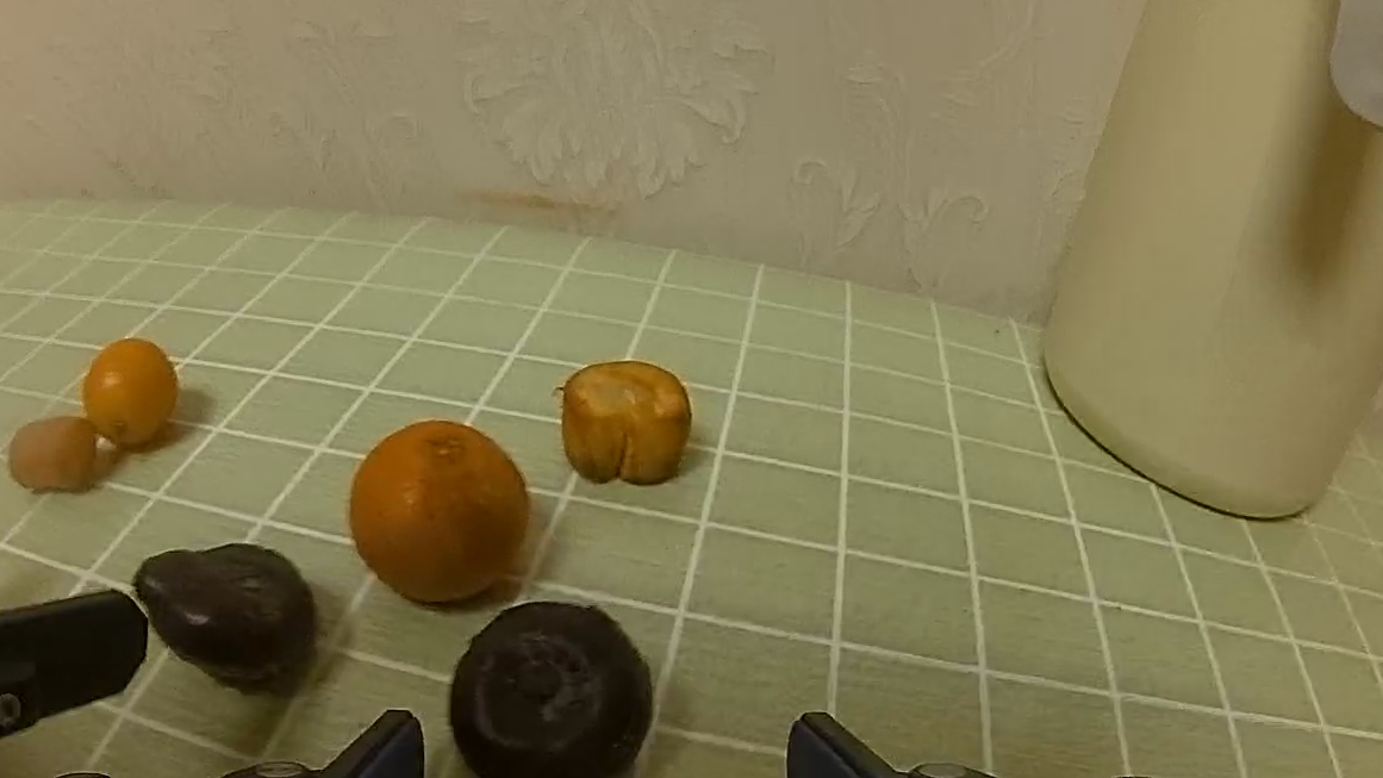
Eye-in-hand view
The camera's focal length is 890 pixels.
Sliding the large orange at column 437, row 509 over to the dark fruit at column 548, row 717 would move it in the image in this vertical direction: down.
To be in the horizontal centre of the wrist-camera image, the large orange at column 437, row 509 would need to be nudged to the right.
